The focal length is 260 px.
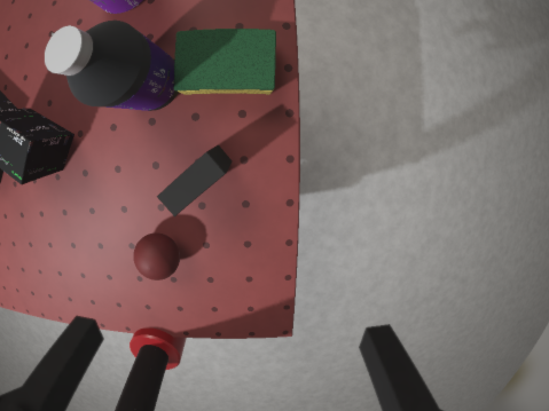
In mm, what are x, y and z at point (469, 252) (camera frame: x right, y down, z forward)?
(1362, 303, 1462)

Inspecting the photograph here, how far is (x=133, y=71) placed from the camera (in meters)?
0.147

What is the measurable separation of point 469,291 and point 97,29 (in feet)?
7.642

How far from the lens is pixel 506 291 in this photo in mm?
1671

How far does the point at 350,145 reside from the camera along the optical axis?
118.9 cm

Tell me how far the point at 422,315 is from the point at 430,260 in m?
0.477

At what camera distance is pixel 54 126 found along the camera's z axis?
0.236 metres

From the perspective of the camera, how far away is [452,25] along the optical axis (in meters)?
1.016

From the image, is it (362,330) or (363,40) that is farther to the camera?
(362,330)

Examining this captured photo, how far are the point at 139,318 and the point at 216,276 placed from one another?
157 mm

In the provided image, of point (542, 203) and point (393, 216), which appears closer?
point (393, 216)

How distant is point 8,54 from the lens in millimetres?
197

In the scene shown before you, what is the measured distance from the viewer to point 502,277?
1604 mm

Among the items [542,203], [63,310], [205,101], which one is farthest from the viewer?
[542,203]

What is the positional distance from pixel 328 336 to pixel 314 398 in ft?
2.703

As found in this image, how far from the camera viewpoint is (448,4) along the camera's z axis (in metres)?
0.972

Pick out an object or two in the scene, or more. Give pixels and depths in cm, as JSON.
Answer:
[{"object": "ball", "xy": [156, 257], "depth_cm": 25.8}, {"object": "sponge", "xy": [225, 61], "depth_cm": 22.1}, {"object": "bottle", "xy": [112, 66], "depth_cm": 13.2}, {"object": "box", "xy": [195, 180], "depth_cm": 21.1}]

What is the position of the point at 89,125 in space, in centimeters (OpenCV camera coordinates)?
(-22.3, -10.2, 25.5)
